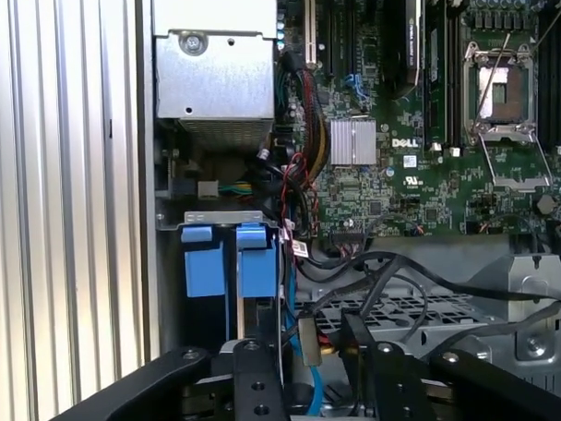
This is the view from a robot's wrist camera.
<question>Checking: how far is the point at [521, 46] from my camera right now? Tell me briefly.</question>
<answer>The depth is 36.9cm.</answer>
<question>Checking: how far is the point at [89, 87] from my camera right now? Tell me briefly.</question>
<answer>The depth is 34.6cm.</answer>
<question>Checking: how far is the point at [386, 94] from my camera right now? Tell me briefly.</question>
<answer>The depth is 35.4cm.</answer>
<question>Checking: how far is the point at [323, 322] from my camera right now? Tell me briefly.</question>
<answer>The depth is 31.0cm.</answer>
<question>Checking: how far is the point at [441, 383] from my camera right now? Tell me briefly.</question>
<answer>The depth is 10.4cm.</answer>
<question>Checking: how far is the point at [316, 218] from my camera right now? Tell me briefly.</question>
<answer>The depth is 34.9cm.</answer>
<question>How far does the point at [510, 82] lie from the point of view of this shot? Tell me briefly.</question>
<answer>It's about 36.9cm away.</answer>
